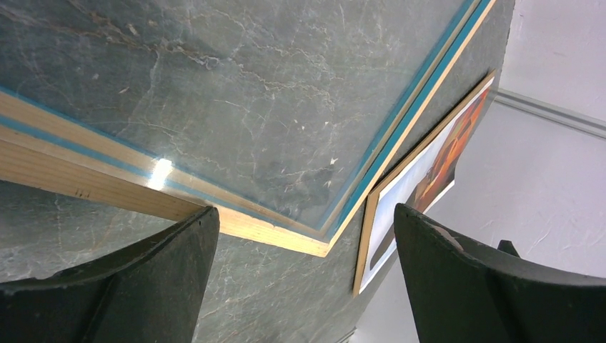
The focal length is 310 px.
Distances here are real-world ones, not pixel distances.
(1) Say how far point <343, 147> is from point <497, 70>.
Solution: 20.4 inches
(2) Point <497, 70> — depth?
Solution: 23.9 inches
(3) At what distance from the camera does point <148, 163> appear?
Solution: 5.3 inches
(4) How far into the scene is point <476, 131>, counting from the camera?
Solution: 31.6 inches
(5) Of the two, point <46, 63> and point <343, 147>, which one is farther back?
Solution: Point <343, 147>
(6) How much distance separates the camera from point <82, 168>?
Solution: 4.3 inches
